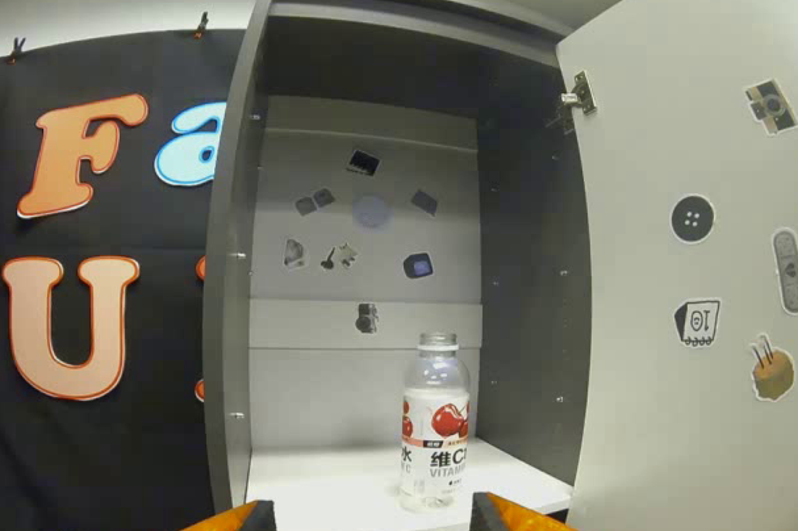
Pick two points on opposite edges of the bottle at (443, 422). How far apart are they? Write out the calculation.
Real span: about 5.8 cm
Edge pixels: (402, 420), (467, 424)
Span in the image = sqrt((467 - 402)^2 + (424 - 420)^2) = 65 px
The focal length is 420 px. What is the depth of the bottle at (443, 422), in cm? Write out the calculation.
Depth = focal length * real span / span in the image = 420 * 5.8 / 65 = 37.5 cm
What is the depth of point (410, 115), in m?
0.637
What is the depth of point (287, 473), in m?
0.464
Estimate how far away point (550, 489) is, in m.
0.392
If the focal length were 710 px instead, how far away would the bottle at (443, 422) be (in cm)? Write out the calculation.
Depth = focal length * real span / span in the image = 710 * 5.8 / 65 = 63.4 cm
